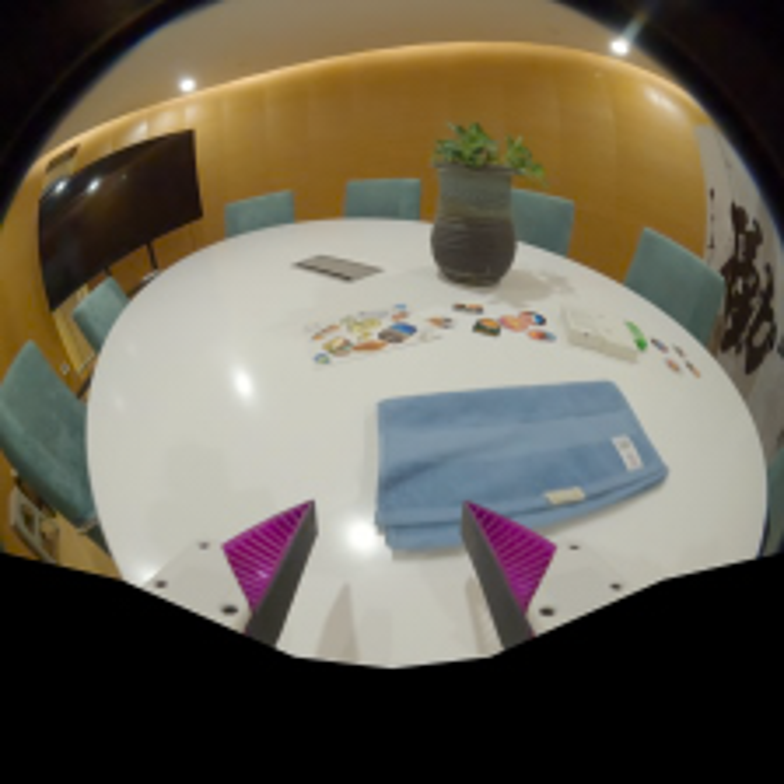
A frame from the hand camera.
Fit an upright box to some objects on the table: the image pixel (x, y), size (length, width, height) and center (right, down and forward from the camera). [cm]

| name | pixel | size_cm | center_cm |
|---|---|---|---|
| blue towel | [540, 456] | [33.9, 17.3, 2.5] | [15.4, 6.1, 29.7] |

